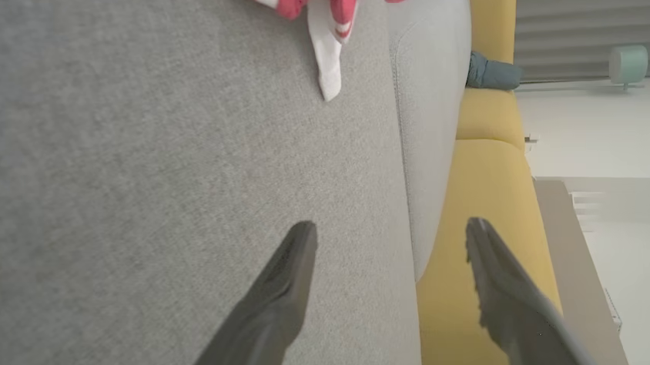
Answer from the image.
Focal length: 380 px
Seen from the camera, of the point at <553, 5> and the point at <162, 71> the further one is the point at <553, 5>.
Relative to the camera, the point at <530, 316> sits at a depth of 0.066 m.
The z-distance from the camera to the point at <7, 202> is 0.095 m.
When the point at <602, 209> and the point at <196, 72> are compared by camera distance, the farther is the point at <602, 209>.
The point at <179, 38> appears at a camera distance of 0.134 m.
Straight-line distance, the point at <162, 71> to the point at <196, 72>: 0.014 m.
The Euclidean distance from the point at <530, 316> to the point at <553, 5> measures 3.960 m.
